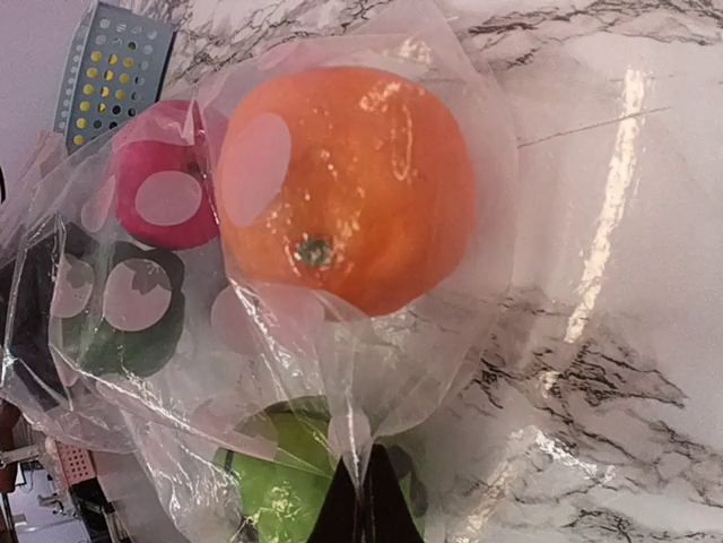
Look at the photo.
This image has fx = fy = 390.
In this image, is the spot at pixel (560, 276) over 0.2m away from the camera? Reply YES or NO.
NO
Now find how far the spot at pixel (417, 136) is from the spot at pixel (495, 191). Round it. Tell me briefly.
Around 0.05m.
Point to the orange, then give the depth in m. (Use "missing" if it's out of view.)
(350, 182), 0.08m
